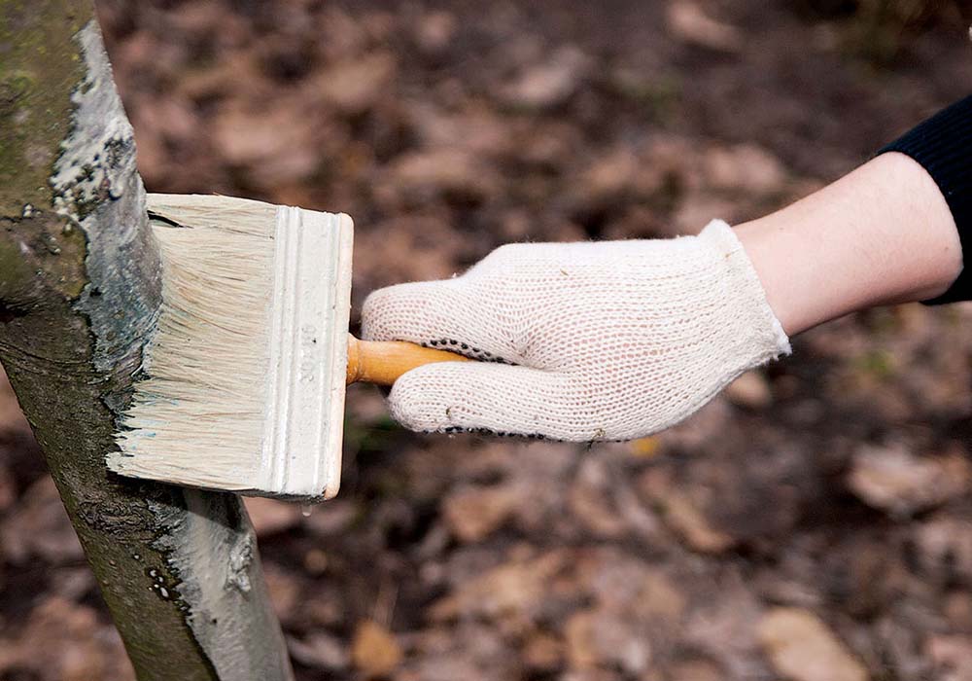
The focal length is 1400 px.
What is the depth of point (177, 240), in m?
0.529
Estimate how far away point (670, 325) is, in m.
0.620
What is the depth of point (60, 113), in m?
0.445
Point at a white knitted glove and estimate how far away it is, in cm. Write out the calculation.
Pixel: (581, 338)
Opposite edges: (365, 338), (771, 311)
Apparent size = √((771 − 365)² + (338 − 311)²) = 407 px
Actual size ≈ 18.0 cm
Depth = focal length × actual size ÷ apparent size = 1400 × 18.0 ÷ 407 = 61.9 cm
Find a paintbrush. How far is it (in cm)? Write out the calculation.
Pixel: (250, 352)
Opposite edges: (232, 489), (267, 203)
Apparent size = √((267 − 232)² + (489 − 203)²) = 288 px
Actual size ≈ 10.8 cm
Depth = focal length × actual size ÷ apparent size = 1400 × 10.8 ÷ 288 = 52.5 cm
